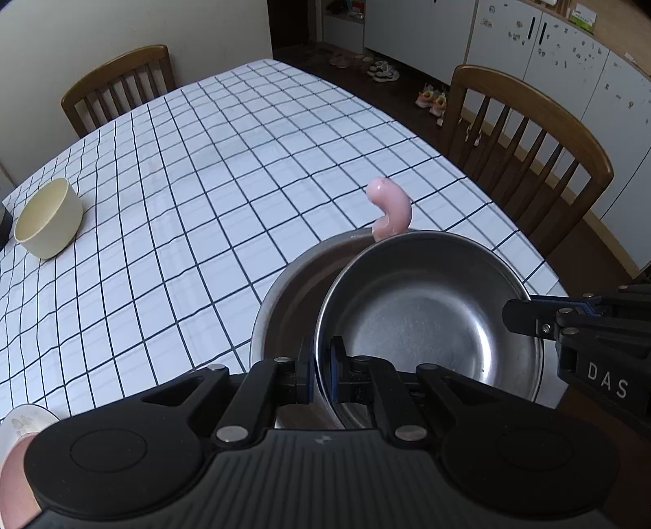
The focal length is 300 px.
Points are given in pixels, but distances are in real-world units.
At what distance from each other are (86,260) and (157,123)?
0.943ft

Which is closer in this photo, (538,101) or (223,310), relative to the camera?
(223,310)

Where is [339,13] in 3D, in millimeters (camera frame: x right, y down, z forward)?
(157, -2371, 2051)

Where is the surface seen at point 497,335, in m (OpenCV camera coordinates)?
(0.104, 0.038, 0.157)

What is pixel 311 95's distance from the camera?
44.9cm

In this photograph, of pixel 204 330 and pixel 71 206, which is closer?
pixel 204 330

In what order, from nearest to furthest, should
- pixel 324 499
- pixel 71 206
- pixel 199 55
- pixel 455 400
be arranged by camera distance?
pixel 324 499 → pixel 455 400 → pixel 71 206 → pixel 199 55

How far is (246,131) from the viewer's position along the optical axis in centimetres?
39.5

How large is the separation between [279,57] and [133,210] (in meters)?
2.815

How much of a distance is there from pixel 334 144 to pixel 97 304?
1.119ft

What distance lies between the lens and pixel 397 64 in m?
2.031

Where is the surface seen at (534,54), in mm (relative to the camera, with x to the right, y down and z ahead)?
(1132, -1160, 1008)

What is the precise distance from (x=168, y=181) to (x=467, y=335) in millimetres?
371

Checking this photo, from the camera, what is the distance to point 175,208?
31.9 cm

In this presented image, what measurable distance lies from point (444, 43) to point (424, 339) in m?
2.137

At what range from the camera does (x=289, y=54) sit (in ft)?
7.767

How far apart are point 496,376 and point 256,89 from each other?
55.1 centimetres

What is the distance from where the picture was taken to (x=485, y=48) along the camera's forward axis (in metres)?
1.243

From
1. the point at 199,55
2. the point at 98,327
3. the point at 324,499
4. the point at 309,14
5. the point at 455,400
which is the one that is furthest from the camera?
the point at 309,14

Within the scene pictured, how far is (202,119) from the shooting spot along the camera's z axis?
42.3 centimetres

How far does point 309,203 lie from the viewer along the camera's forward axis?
31.6 centimetres

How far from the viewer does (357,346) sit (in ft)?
0.530

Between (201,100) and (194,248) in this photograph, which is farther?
(201,100)
